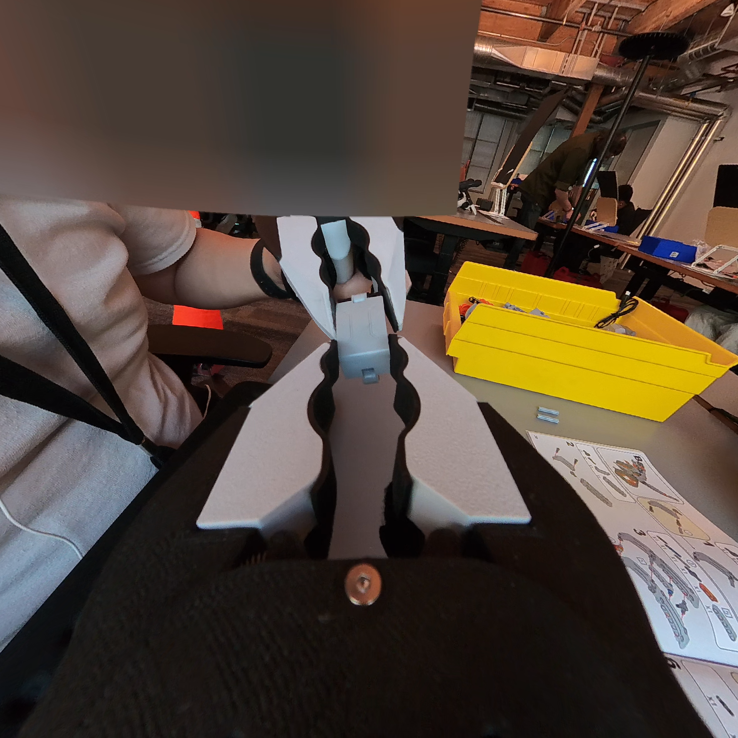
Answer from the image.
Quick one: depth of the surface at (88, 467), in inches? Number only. 7.6
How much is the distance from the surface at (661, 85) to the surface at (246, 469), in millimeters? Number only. 7674
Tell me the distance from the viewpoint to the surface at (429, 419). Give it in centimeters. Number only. 8.9
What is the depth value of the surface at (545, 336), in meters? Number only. 0.350
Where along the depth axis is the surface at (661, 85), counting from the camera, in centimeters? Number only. 465.4
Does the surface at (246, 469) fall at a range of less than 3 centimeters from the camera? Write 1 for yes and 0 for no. 0
